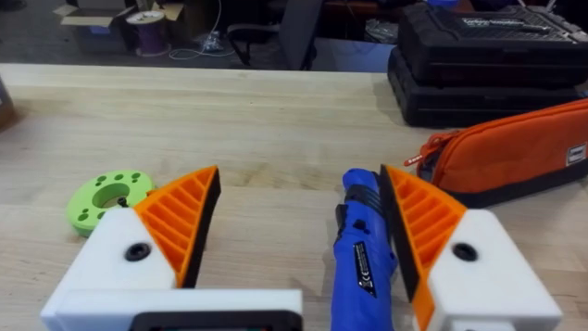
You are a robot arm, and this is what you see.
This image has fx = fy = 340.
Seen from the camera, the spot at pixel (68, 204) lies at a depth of 39 cm.
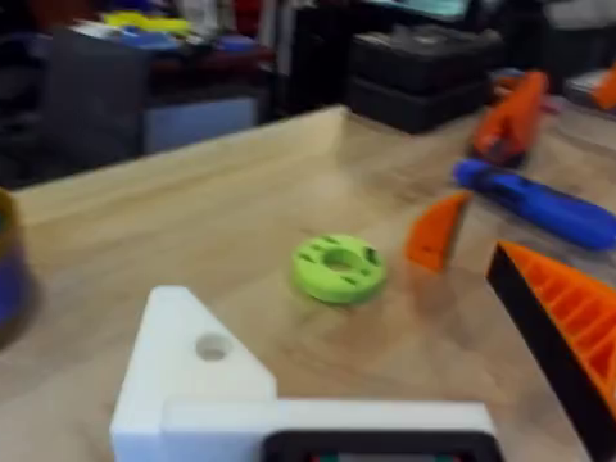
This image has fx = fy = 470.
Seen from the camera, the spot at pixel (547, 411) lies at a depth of 35 cm.
